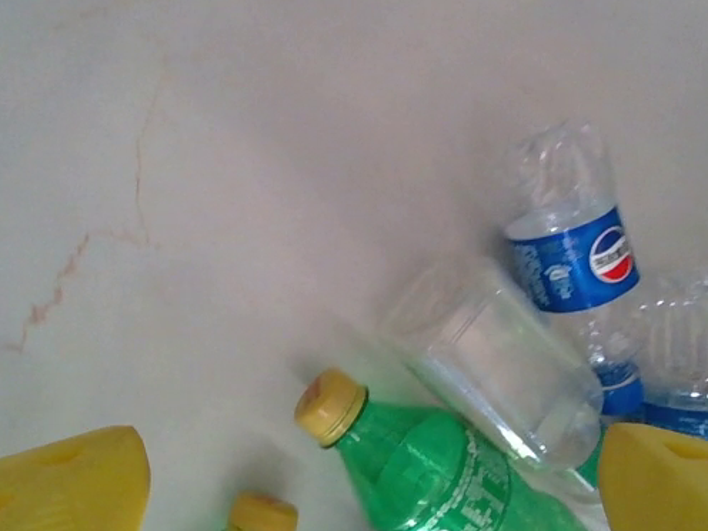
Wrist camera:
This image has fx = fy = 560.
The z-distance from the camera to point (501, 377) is 24.3 centimeters.
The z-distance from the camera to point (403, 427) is 24.7 centimeters.
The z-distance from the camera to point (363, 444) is 24.0 centimeters.
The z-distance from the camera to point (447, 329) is 23.4 centimeters.
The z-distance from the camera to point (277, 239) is 27.5 centimeters.
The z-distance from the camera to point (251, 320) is 27.0 centimeters.
